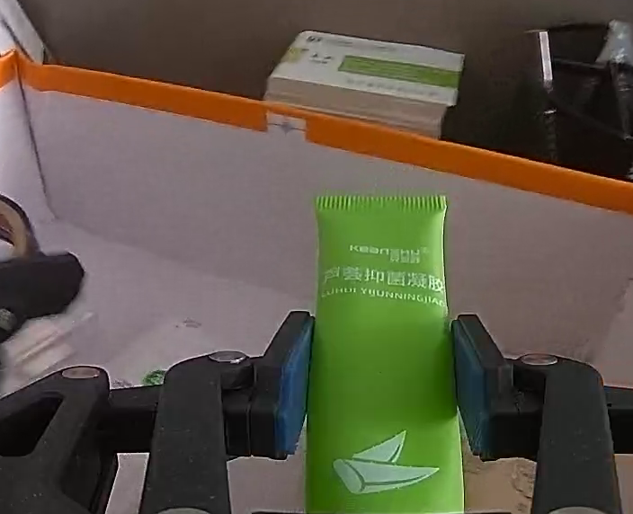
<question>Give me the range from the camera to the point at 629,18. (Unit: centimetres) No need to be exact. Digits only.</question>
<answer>31</answer>
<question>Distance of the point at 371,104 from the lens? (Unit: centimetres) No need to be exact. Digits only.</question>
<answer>33</answer>
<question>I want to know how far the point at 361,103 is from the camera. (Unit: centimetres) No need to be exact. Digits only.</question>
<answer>33</answer>
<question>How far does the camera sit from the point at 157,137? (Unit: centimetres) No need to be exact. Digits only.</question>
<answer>27</answer>
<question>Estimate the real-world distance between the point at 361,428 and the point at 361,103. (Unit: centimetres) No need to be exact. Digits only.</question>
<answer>23</answer>
